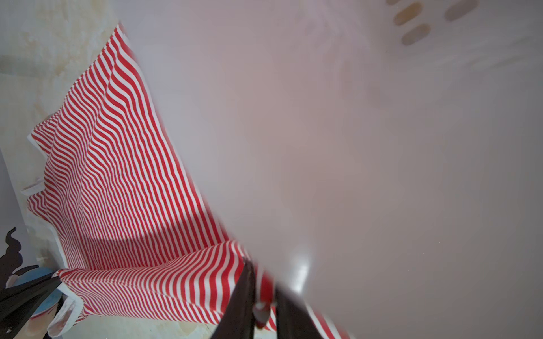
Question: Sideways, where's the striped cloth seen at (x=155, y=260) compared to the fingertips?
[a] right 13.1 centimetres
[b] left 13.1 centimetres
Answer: [b] left 13.1 centimetres

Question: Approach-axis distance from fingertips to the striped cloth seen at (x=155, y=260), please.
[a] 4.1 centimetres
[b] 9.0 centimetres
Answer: [b] 9.0 centimetres

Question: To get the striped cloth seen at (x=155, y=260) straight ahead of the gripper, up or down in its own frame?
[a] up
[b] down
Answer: [b] down

